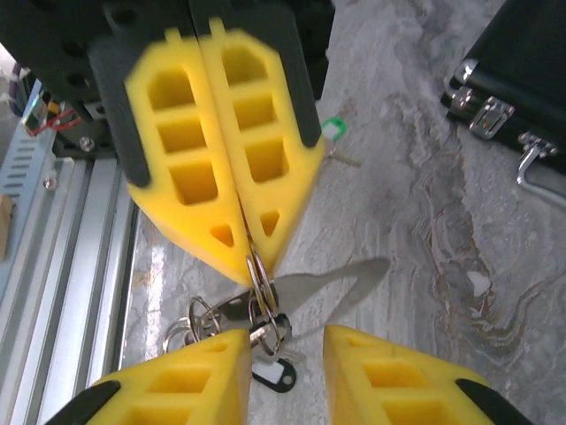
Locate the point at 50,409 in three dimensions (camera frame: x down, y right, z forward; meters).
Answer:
(0.138, -0.164, 0.241)

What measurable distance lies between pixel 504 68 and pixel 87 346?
1.424 ft

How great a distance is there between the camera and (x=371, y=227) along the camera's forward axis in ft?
1.03

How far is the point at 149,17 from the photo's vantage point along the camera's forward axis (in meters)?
0.09

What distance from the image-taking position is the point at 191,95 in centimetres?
9.3

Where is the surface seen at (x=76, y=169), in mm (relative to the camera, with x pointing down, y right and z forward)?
(-42, -203, 335)

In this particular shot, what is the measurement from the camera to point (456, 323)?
27.3 centimetres

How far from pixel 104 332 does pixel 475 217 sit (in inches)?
13.13

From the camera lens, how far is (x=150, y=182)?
0.274ft

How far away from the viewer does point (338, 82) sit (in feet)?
1.31

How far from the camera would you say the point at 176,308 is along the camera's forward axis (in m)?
0.27

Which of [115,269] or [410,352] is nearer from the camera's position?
[410,352]

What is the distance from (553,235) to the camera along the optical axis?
1.022ft

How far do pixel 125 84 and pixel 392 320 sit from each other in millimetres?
256

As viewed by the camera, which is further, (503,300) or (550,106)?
(550,106)

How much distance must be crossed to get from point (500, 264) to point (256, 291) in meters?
0.29

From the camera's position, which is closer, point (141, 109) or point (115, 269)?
point (141, 109)

